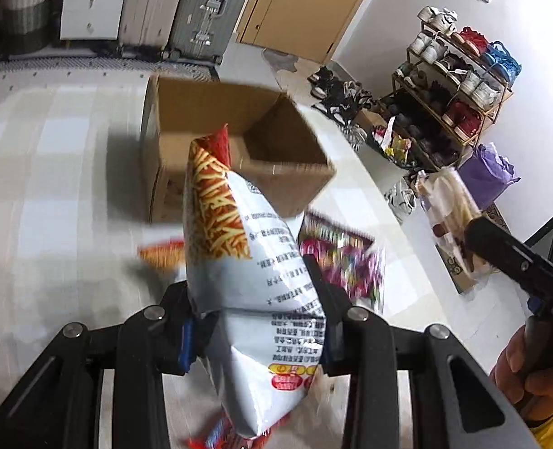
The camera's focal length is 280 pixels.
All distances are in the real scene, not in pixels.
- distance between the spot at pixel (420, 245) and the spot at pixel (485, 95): 94.4 centimeters.
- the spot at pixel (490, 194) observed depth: 125.9 centimeters.
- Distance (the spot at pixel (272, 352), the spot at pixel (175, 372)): 2.8 centimeters.
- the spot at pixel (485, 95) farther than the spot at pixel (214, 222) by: 102.8 centimeters.
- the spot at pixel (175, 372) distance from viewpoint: 6.8 centimeters.
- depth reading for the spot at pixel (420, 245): 140.6 centimeters.
